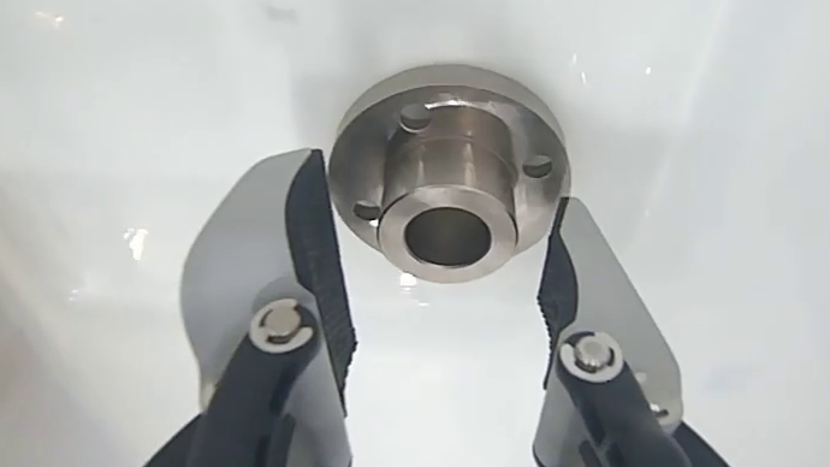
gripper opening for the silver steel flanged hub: 5 cm.
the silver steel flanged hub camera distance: 12 cm.
